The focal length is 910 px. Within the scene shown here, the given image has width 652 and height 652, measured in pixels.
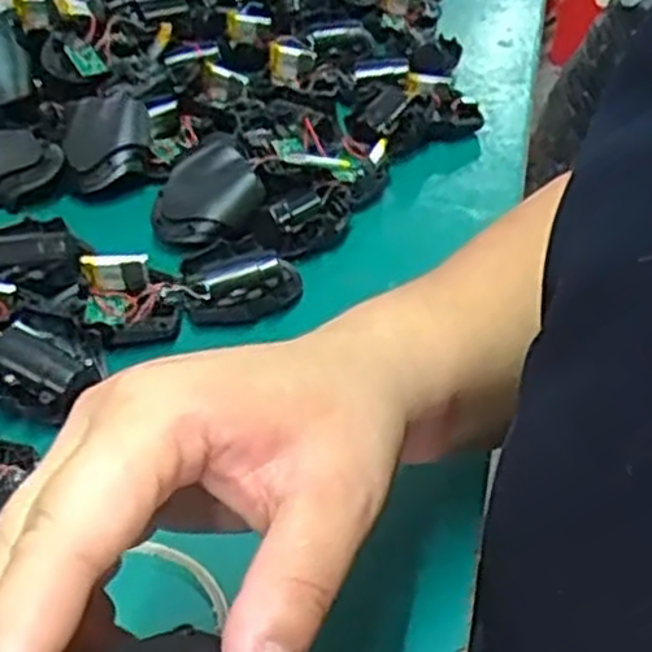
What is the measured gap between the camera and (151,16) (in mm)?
655

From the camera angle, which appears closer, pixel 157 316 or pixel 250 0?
pixel 157 316

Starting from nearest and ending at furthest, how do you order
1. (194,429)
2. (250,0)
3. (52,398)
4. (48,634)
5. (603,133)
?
(48,634), (194,429), (603,133), (52,398), (250,0)

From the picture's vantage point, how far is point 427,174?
1.899 ft

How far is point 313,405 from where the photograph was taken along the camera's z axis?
9.00 inches

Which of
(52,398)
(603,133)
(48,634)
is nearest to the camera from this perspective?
(48,634)

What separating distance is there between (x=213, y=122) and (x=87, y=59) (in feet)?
0.33

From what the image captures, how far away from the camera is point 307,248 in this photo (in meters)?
0.51

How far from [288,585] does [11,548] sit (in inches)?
2.38

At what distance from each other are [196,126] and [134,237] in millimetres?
86

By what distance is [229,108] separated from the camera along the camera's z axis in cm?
62.1

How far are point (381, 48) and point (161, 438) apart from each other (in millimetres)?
531

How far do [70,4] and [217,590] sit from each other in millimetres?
470

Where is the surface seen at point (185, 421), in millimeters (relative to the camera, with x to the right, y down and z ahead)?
(-32, 22, 214)

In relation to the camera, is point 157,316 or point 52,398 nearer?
point 52,398

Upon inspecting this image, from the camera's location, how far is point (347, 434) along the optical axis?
0.23 metres

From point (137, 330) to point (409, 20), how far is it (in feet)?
1.28

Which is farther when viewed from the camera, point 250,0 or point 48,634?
point 250,0

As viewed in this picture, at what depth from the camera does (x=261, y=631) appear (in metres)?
0.19

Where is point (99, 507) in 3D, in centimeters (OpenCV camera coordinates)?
(-4.8, 3.9, 20.0)

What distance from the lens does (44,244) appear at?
0.49m

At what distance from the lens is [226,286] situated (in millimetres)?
470

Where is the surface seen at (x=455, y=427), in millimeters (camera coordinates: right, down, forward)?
(44, 35, 303)
